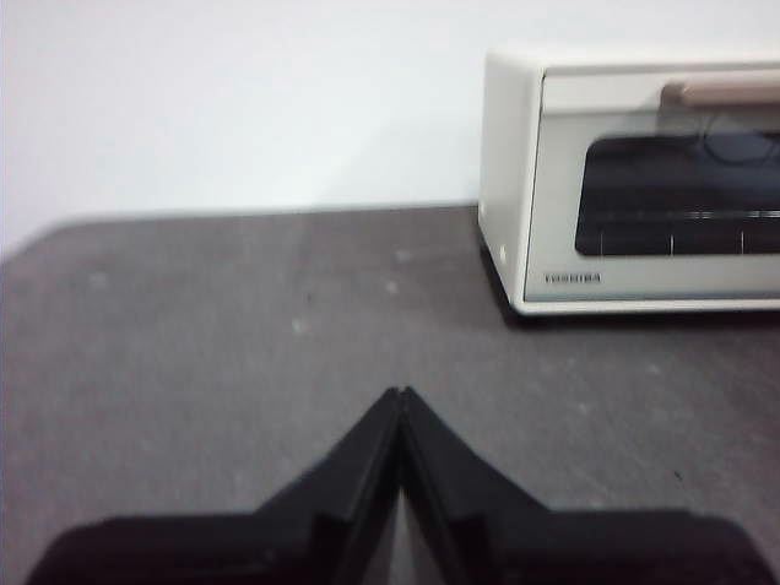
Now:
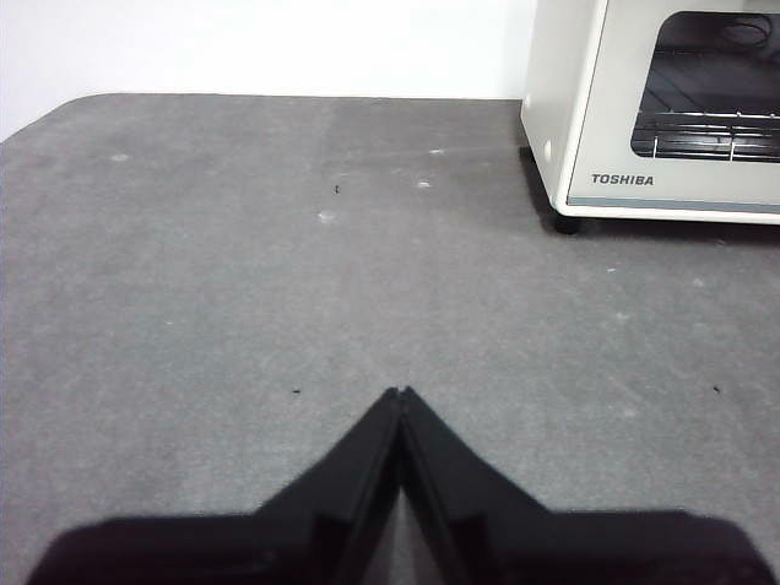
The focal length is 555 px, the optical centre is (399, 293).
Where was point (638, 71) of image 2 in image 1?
[573, 185]
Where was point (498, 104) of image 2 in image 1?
[457, 210]
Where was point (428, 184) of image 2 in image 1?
[396, 288]
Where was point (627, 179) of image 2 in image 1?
[576, 277]
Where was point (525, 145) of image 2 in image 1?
[484, 245]
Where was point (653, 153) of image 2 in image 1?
[597, 253]
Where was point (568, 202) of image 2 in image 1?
[525, 300]
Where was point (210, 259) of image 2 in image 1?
[186, 374]
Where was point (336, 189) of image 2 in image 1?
[308, 298]
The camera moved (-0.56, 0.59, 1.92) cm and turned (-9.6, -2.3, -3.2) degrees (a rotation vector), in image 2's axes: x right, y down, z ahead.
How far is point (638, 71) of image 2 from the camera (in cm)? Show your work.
In image 1: (573, 185)
Lens distortion: small
Corrected for the turn = (573, 185) rotated by (9.6, 2.3, 3.2) degrees = (616, 93)
Shift in x = 616 - 638 = -22 px
Pixels from centre = 616 - 399 = 217 px
Depth = (focal length · move right - pixels from centre · move ahead) / shift = (555 · (-0.56) - 217 · 1.92) / (-22) = (-310.8 - 416.64) / (-22) = -727.44 / (-22) = 33.1 cm
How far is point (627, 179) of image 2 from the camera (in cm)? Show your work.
In image 1: (576, 277)
Lens distortion: small
Corrected for the turn = (576, 277) rotated by (9.6, 2.3, 3.2) degrees = (608, 193)
Shift in x = 608 - 627 = -19 px
Pixels from centre = 608 - 399 = 209 px
Depth = (focal length · move right - pixels from centre · move ahead) / shift = (555 · (-0.56) - 209 · 1.92) / (-19) = (-310.8 - 401.28) / (-19) = -712.08 / (-19) = 37.5 cm
